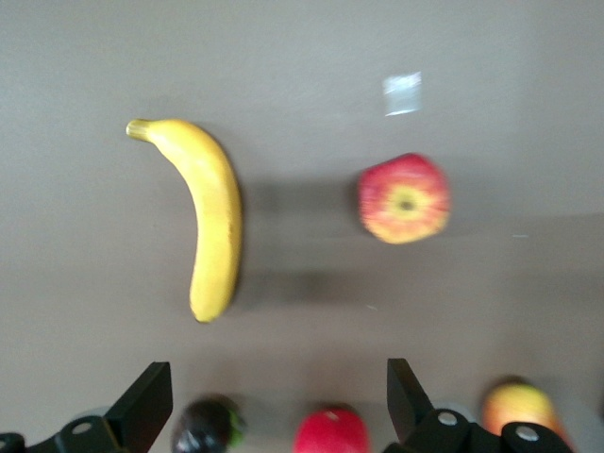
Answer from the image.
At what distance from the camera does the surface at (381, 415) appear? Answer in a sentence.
The surface at (381, 415) has a depth from the camera of 38.2 cm.

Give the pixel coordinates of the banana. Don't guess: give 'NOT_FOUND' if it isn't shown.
(212, 217)

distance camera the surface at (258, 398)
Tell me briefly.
The scene depth at the surface at (258, 398) is 39.0 cm.

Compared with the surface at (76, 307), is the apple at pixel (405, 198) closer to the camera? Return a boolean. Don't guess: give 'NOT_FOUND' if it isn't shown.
true

